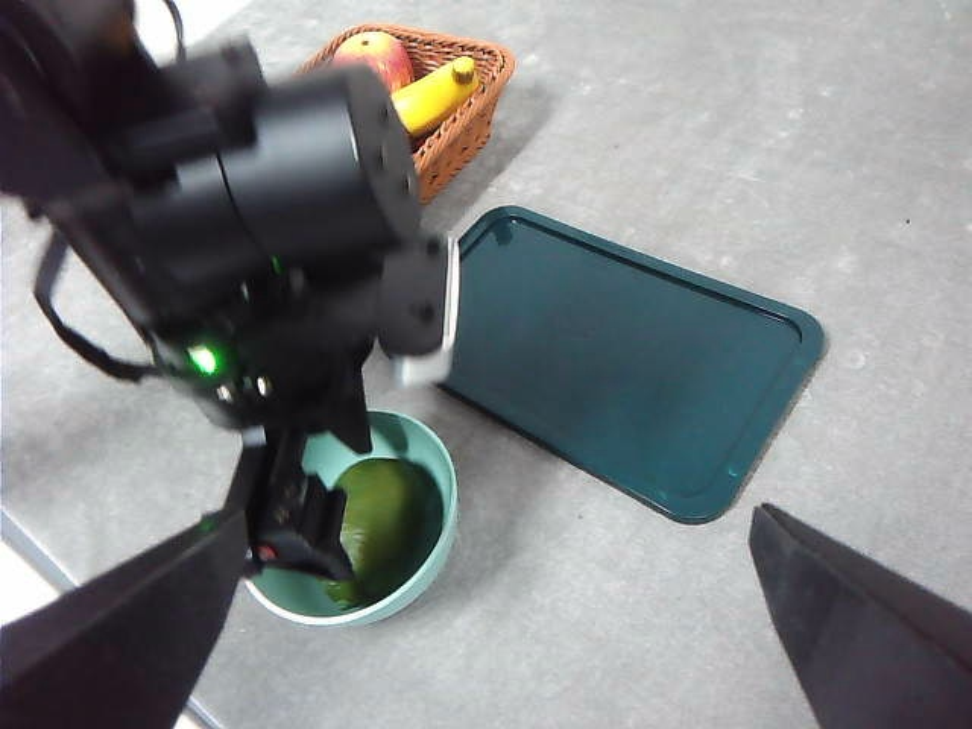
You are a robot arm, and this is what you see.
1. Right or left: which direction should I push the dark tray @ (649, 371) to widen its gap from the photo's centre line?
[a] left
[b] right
b
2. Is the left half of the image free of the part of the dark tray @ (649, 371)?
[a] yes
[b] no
a
